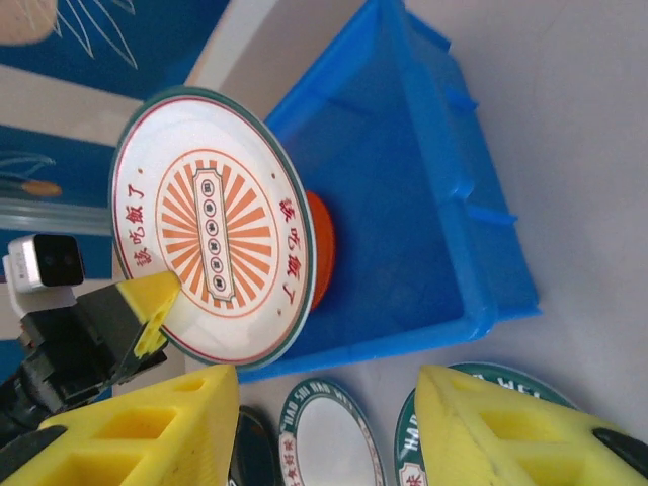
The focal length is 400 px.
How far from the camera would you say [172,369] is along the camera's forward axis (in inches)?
32.06

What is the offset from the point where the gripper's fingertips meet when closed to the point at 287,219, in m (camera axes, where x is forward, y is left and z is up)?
(0.127, 0.021, 0.047)

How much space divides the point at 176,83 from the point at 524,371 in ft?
1.649

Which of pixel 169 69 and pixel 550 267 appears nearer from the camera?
pixel 550 267

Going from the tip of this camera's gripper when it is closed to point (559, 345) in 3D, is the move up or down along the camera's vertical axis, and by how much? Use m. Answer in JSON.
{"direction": "down", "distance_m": 0.033}

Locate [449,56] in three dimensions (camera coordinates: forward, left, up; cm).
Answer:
(32.4, -10.4, 15.3)

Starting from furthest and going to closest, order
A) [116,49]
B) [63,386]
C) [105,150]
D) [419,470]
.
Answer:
[105,150] → [116,49] → [419,470] → [63,386]

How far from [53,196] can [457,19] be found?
0.748 m

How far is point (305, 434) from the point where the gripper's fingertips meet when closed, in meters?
0.408

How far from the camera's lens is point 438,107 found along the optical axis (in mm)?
231

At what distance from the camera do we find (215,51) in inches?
18.50

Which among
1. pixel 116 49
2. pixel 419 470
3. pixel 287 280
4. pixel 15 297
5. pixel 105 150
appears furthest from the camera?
pixel 105 150

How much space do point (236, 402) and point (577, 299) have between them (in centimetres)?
24.1

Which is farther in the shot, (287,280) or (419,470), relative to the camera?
(419,470)

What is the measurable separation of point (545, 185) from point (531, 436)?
243mm

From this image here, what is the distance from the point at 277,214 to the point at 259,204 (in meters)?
0.015

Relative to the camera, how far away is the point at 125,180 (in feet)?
0.917

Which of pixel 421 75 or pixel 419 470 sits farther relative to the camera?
pixel 419 470

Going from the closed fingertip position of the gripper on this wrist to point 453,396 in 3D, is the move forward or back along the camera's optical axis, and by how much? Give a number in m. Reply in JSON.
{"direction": "back", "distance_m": 0.020}

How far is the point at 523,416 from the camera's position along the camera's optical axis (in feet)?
0.231

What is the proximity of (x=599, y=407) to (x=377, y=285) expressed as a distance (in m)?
0.196

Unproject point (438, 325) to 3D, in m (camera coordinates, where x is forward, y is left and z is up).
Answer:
(0.220, -0.064, -0.046)

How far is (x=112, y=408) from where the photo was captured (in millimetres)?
70

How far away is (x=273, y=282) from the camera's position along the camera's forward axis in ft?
0.783

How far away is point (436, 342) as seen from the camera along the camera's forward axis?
8.63 inches

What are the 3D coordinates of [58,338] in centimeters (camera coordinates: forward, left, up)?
(26.6, 17.8, -6.5)

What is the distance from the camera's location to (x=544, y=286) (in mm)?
267
